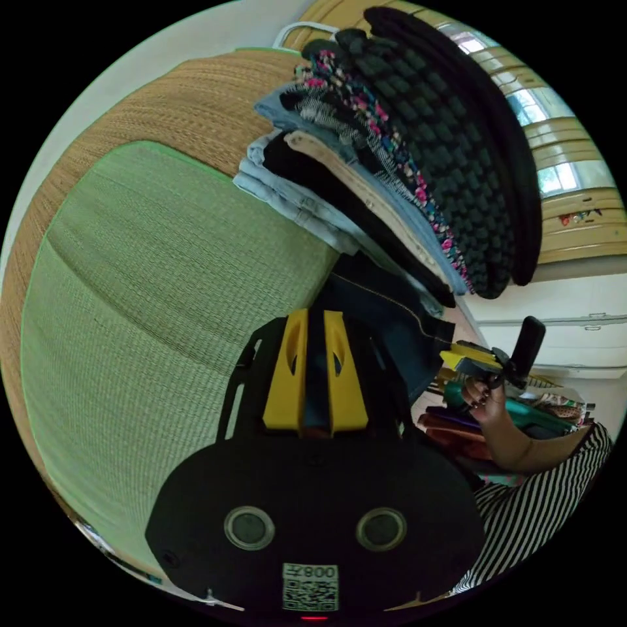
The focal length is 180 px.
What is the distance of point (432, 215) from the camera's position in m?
0.20

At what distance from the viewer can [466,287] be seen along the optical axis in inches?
12.27

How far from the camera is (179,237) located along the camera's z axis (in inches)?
8.00

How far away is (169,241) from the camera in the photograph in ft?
0.65

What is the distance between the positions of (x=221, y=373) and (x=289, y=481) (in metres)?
0.22

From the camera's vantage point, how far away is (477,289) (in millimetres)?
301

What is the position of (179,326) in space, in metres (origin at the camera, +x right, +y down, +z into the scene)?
(-0.180, 0.008, 0.205)

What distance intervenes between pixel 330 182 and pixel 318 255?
115 mm

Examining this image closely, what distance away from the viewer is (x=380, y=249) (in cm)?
29.6

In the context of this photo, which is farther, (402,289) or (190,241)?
(402,289)

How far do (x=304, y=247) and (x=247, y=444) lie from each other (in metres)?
0.28

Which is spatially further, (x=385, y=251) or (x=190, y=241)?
(x=385, y=251)

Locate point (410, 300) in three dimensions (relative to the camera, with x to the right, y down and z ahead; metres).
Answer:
(0.177, -0.038, 0.318)

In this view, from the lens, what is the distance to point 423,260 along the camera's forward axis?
290mm

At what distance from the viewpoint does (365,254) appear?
30.6 centimetres

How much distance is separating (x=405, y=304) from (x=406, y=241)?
11.1cm

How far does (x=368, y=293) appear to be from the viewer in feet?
0.97

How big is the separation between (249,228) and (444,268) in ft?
1.13

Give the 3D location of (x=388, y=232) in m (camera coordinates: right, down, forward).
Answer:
(0.119, -0.142, 0.266)

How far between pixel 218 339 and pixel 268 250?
5.73 inches
